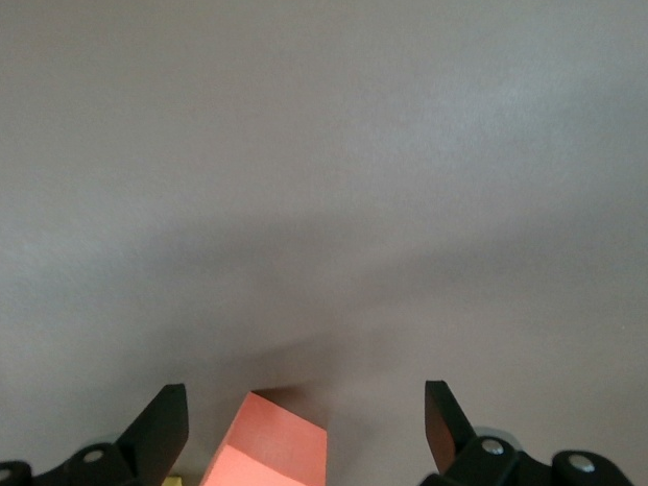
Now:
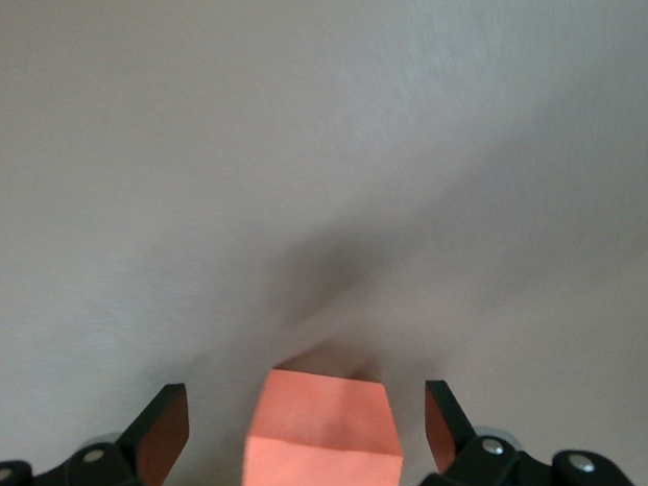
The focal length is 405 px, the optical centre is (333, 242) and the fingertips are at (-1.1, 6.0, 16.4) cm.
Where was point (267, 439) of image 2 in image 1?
[238, 451]
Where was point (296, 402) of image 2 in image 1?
[263, 426]
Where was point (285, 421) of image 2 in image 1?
[252, 440]
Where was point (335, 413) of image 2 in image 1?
[287, 444]
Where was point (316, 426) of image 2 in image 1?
[273, 451]
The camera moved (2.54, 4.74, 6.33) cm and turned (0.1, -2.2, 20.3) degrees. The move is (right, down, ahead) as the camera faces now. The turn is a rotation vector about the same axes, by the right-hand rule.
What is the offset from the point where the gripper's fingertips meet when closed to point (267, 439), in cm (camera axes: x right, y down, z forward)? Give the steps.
Same point in image 1: (238, 451)
Lens distortion: small
Corrected for the turn = (238, 451) rotated by (-0.1, 2.2, -20.3) degrees = (332, 468)
Disparity in x = 332 - 267 = 65 px
Pixels from centre = 332 - 333 = -1 px
Depth = (focal length · move right - pixels from centre · move ahead) / disparity = (405 · 2.54 - (-1) · 6.33) / 65 = (1028.7 - (-6.33)) / 65 = 1035.03 / 65 = 15.9 cm
Right of the camera = (x - centre x) · depth / focal length = (267 - 333) · 15.9 / 405 = -2.6 cm
Down from the camera = (y - centre y) · depth / focal length = (439 - 242) · 15.9 / 405 = 7.7 cm
Offset = (right, down, depth) - fingertips = (-2.6, 7.7, 15.9) - (-1.1, 6.0, 16.4) = (-1.5, 1.7, -0.5) cm
Would the fingertips close on that exact spot? no
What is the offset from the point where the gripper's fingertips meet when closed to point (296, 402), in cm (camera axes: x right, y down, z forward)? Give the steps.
Same point in image 1: (263, 426)
Lens distortion: small
Corrected for the turn = (263, 426) rotated by (-0.1, 2.2, -20.3) degrees = (347, 436)
Disparity in x = 347 - 296 = 51 px
Pixels from centre = 347 - 333 = 14 px
Depth = (focal length · move right - pixels from centre · move ahead) / disparity = (405 · 2.54 - 14 · 6.33) / 51 = (1028.7 - 88.62) / 51 = 940.08 / 51 = 18.4 cm
Right of the camera = (x - centre x) · depth / focal length = (296 - 333) · 18.4 / 405 = -1.7 cm
Down from the camera = (y - centre y) · depth / focal length = (402 - 242) · 18.4 / 405 = 7.3 cm
Offset = (right, down, depth) - fingertips = (-1.7, 7.3, 18.4) - (-1.1, 6.0, 16.4) = (-0.6, 1.3, 2.0) cm
Would the fingertips close on that exact spot? no
